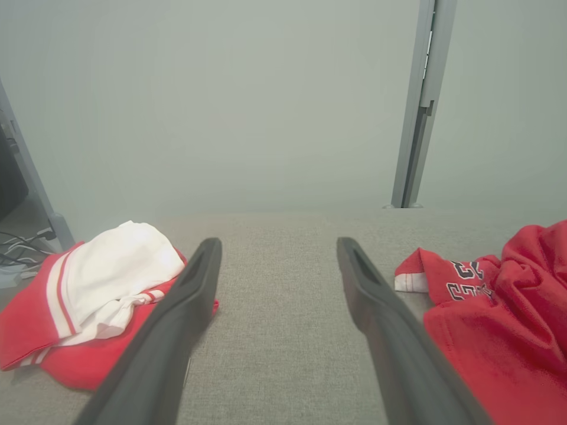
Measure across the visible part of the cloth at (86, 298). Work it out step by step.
Actual size ~ 16.4 cm
Opposite edges: (39, 364), (142, 223)
Size in the image = sqrt((142 - 39)**2 + (364 - 223)**2) = 175 px
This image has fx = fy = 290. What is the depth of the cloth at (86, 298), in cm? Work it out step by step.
Distance = focal length * actual size / size in the image = 290 * 16.4 / 175 = 27.2 cm
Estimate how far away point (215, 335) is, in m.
0.259
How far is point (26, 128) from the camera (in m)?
0.710
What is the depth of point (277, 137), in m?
0.707
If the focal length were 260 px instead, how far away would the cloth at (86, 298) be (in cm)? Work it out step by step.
Distance = focal length * actual size / size in the image = 260 * 16.4 / 175 = 24.4 cm
